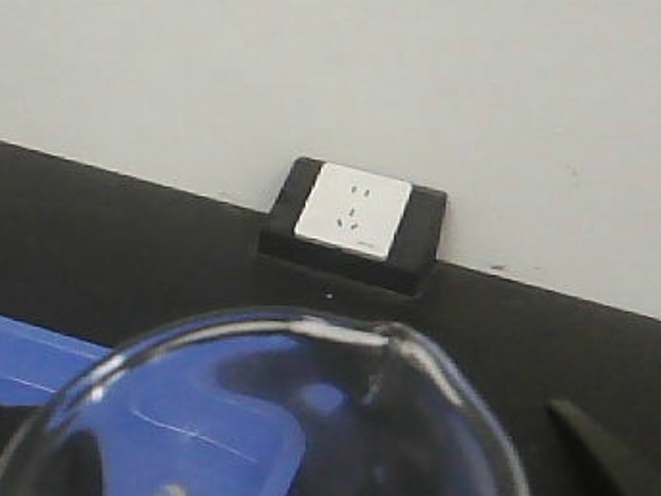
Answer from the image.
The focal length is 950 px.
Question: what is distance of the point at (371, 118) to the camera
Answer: 86.8 cm.

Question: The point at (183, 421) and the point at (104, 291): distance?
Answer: 63.7 cm.

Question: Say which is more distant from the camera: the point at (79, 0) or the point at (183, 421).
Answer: The point at (79, 0).

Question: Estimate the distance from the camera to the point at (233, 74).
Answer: 89.2 cm.

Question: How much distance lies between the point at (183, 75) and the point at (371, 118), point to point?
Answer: 19.1 cm.

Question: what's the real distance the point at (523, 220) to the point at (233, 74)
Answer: 30.2 cm.

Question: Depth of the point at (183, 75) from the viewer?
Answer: 90.7 cm.

